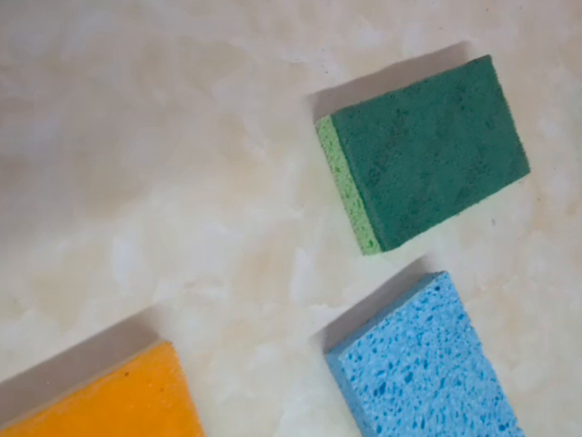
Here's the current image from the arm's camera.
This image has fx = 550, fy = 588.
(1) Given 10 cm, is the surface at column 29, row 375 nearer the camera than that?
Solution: no
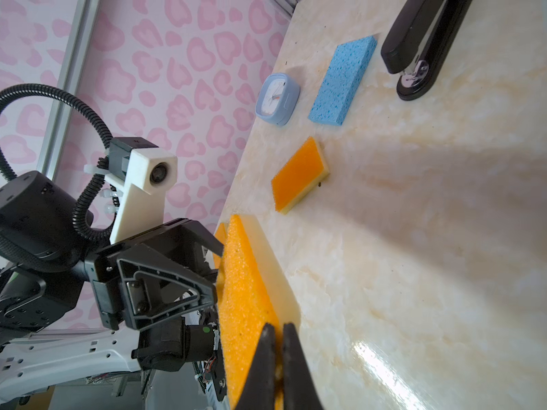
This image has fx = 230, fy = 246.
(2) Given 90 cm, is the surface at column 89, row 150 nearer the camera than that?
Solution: yes
